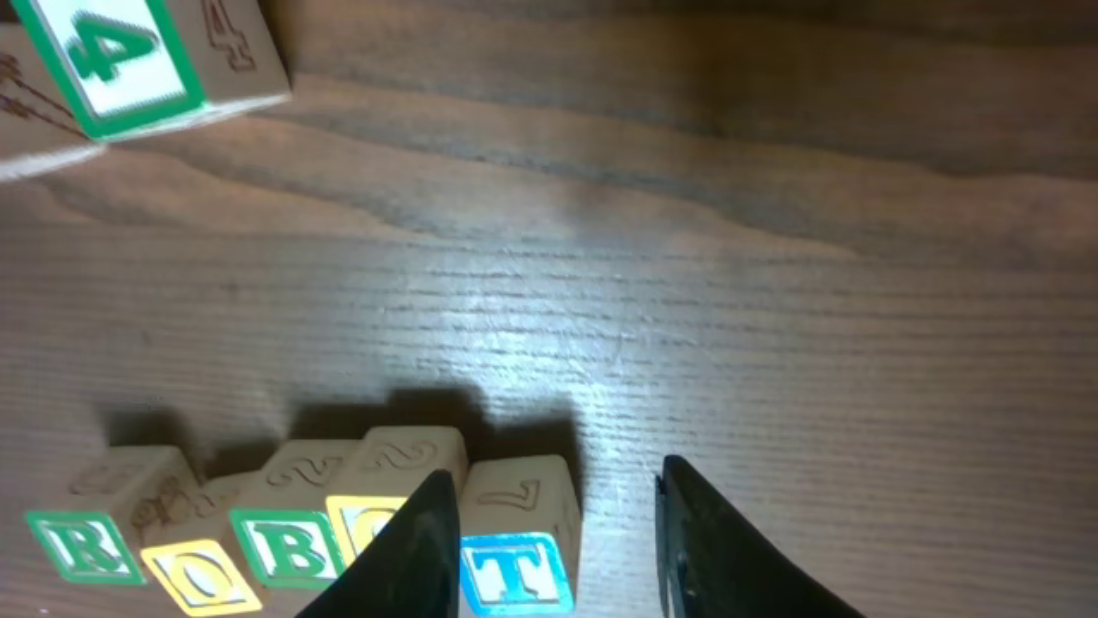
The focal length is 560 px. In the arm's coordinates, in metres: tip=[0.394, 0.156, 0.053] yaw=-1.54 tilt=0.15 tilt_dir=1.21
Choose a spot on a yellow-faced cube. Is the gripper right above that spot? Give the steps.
Yellow-faced cube: pixel (402, 454)
Spot straight below the gripper: (575, 352)
Error right in the image ≈ -0.048 m
Error up in the image ≈ -0.030 m
Image right, in the arm's axes = (cos(yaw), sin(yaw)) = (cos(-1.54), sin(-1.54)) = (0.031, -1.000)
Image up, in the arm's axes = (-sin(yaw), cos(yaw)) = (1.000, 0.031)
Move = error right × image right + error up × image up = -0.048 × (0.031, -1.000) + (-0.030) × (1.000, 0.031) = (-0.031, 0.047) m
Goal = tip + move = (0.394, 0.156) + (-0.031, 0.047) = (0.363, 0.203) m
Length of the move = √((-0.031)² + 0.047²) = 0.056 m
Lined up (within 0.02 m)? 0.056 ≥ 0.02, so no
